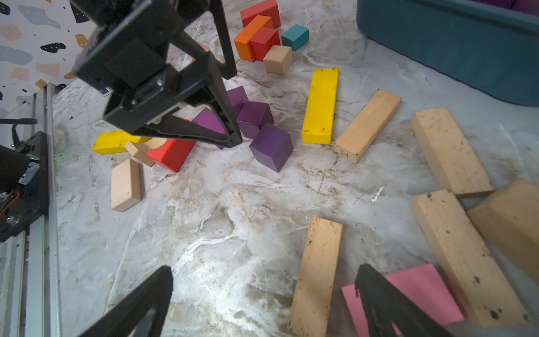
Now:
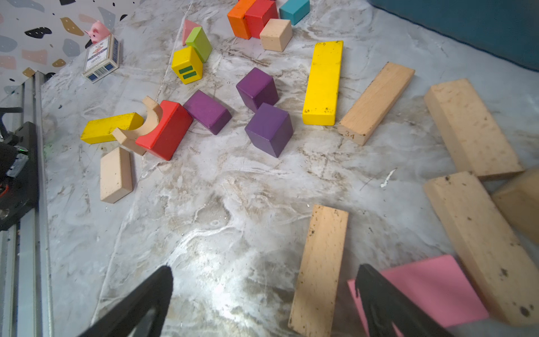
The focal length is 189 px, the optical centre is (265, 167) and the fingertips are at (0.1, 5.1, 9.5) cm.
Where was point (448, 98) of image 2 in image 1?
[430, 123]
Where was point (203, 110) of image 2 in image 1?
[210, 126]
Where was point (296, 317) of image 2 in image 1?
[294, 320]
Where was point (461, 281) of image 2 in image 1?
[441, 287]
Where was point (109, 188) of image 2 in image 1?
[119, 197]
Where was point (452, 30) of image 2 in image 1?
[434, 62]
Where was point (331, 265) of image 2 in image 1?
[326, 272]
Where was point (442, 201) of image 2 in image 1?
[424, 216]
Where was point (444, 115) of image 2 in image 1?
[427, 138]
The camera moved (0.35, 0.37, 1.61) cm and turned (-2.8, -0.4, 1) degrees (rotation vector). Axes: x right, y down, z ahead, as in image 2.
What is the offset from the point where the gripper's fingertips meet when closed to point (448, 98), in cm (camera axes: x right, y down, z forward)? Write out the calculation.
Same point in image 1: (430, 123)
Lens distortion: small
Corrected for the turn = (430, 123) rotated by (2.8, 0.4, -1) degrees = (434, 110)
Disparity in x = 434 - 448 = -14 px
Pixels from centre = 434 - 265 = 169 px
Depth = (focal length · move right - pixels from centre · move ahead) / disparity = (189 · 0.35 - 169 · 1.61) / (-14) = (66.15 - 272.09) / (-14) = -205.94 / (-14) = 14.7 cm
Right of the camera ≈ 14.3 cm
Down from the camera ≈ -5.0 cm
Offset = (right, down, depth) - fingertips = (14.3, -5.0, 14.7) - (0.1, 5.1, 9.5) = (14.2, -10.1, 5.2) cm
If I closed now, would that point be between the fingertips? no
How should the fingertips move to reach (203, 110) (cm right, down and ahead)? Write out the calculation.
Same point in image 1: (210, 126)
Lens distortion: small
Corrected for the turn = (210, 126) rotated by (2.8, 0.4, -1) degrees = (210, 117)
Disparity in x = 210 - 203 = 7 px, too small to triangulate
Estimated depth ≈ 21.5 cm
Right of the camera ≈ -7.1 cm
Down from the camera ≈ -6.0 cm
Offset = (right, down, depth) - fingertips = (-7.1, -6.0, 21.5) - (0.1, 5.1, 9.5) = (-7.2, -11.1, 12.0) cm
If I closed now, would that point be between the fingertips? no
